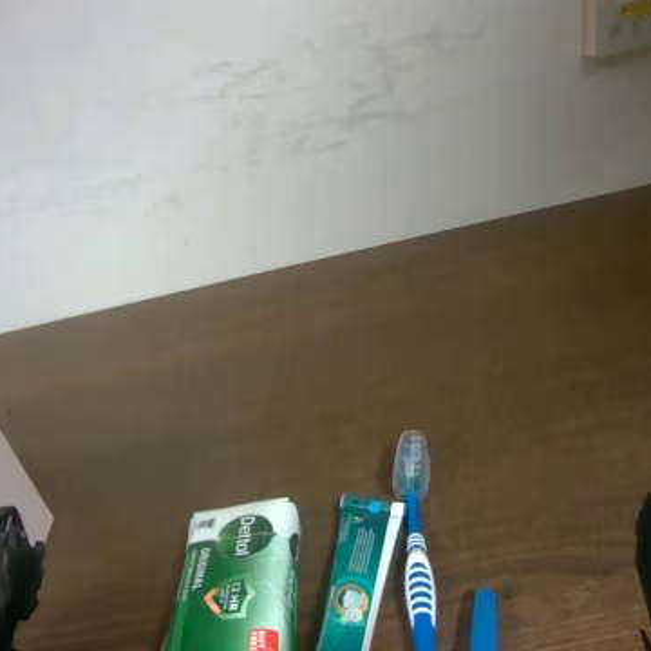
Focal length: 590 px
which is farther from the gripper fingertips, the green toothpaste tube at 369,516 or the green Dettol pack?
the green toothpaste tube
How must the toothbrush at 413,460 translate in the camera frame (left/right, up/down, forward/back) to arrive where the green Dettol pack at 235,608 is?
left 8.6 cm, then down 4.7 cm, then back 6.7 cm
